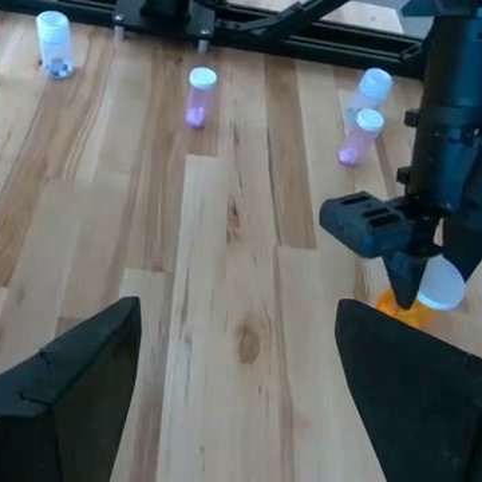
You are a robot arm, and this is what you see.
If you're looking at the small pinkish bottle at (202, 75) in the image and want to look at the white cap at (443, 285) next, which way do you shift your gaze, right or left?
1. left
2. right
2
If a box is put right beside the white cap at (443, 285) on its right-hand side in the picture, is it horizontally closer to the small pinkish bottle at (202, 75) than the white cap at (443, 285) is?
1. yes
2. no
2
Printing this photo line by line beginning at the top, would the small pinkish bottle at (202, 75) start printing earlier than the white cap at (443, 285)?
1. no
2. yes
2
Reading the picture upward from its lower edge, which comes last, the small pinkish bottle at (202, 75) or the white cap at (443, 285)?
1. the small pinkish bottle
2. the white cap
1
